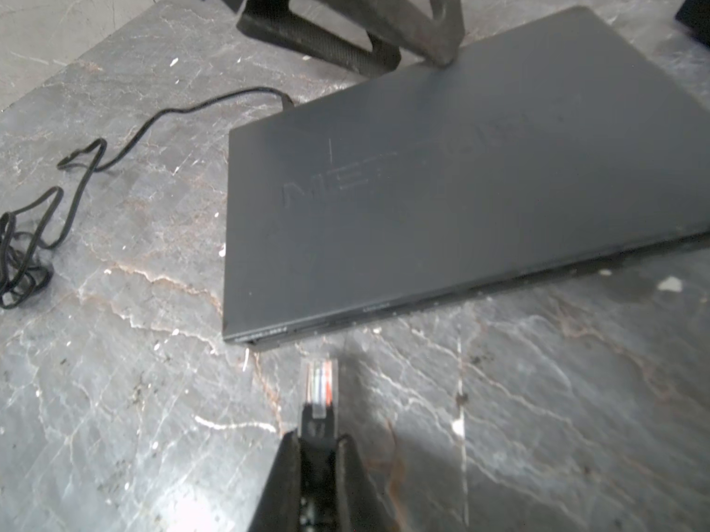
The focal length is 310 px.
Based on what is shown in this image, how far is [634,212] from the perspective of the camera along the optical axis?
97mm

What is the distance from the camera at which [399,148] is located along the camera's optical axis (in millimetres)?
126

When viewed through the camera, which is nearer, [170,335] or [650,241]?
[650,241]

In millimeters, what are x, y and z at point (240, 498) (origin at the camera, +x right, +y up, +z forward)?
(-37, -71, 97)

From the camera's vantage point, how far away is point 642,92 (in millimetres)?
117

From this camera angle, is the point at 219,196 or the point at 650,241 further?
the point at 219,196

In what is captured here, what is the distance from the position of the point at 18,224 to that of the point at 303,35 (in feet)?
0.727

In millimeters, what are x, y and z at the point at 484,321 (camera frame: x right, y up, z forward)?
(43, -18, 113)

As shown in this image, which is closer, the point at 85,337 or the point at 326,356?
the point at 326,356

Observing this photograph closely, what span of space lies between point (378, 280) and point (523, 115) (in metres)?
0.080

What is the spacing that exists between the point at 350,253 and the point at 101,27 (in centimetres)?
49.8

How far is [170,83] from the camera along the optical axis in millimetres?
237

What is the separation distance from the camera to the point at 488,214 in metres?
0.104

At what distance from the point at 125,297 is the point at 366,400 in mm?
127

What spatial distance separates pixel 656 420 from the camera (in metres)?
0.094

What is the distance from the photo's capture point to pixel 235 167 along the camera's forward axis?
0.137 metres

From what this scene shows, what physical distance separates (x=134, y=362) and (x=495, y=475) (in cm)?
14.0

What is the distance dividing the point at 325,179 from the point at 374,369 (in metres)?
0.071

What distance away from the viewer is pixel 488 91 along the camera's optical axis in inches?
5.14

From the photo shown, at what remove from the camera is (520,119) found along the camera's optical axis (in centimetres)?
12.1

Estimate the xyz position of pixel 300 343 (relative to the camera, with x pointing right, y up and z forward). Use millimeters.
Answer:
(-22, -28, 119)

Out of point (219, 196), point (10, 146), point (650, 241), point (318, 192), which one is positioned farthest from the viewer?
point (10, 146)

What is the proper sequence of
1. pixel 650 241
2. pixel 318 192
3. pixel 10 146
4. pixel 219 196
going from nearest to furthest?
pixel 650 241, pixel 318 192, pixel 219 196, pixel 10 146
